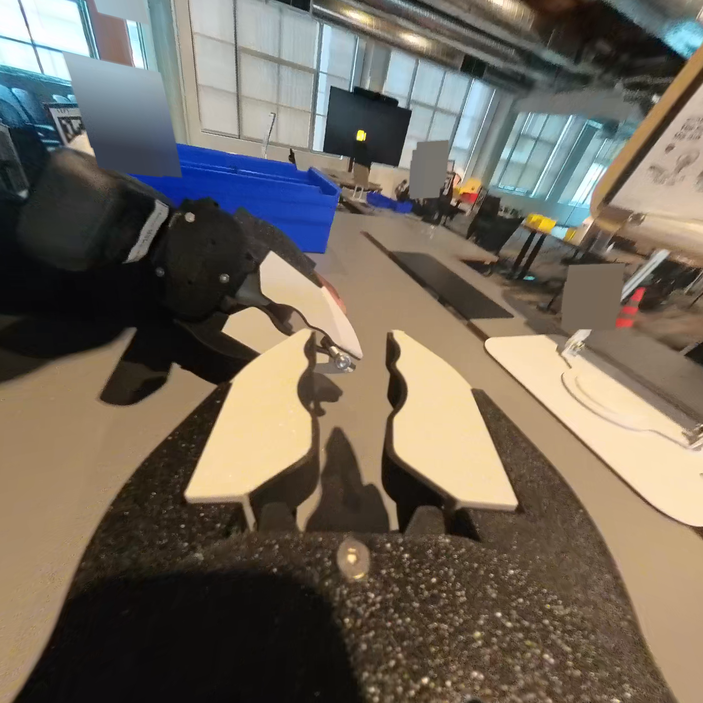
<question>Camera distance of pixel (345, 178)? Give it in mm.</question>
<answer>roughly 4253 mm</answer>
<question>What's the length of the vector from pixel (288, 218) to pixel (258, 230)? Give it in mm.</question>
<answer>roughly 287 mm</answer>
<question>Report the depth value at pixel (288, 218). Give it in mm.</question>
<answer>roughly 447 mm</answer>
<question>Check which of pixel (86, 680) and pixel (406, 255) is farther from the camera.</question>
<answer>pixel (406, 255)</answer>
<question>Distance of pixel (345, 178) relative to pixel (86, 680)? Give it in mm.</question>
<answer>roughly 4920 mm</answer>
